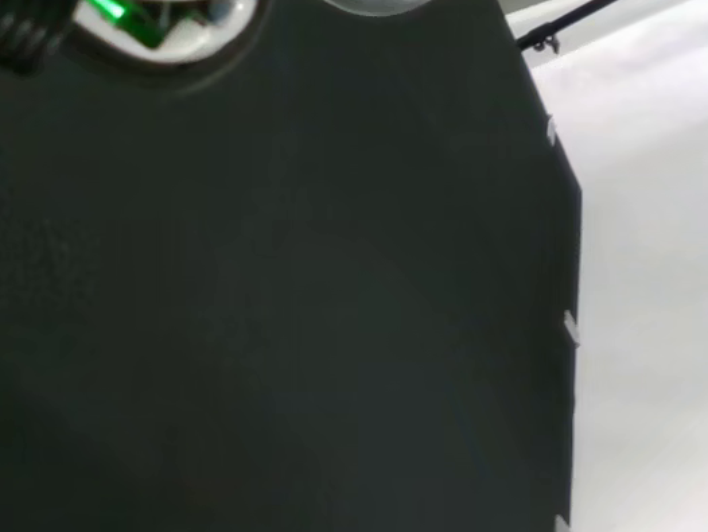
[request] I want to know how far the spot at (132, 245) is from the camera. (Unit: cm) Just the number.
[reply] 37.5
[request] Does the spot at (502, 468) sit beyond the 30 cm mark from the camera? Write 1 for yes and 0 for no.
[reply] 1
[request] Check which of the spot at (102, 76) and the spot at (614, 346) is farther from the camera.
[reply] spot at (614, 346)
[request] Quick one: depth of the spot at (555, 50) in cm? Just the number.
[reply] 127.1
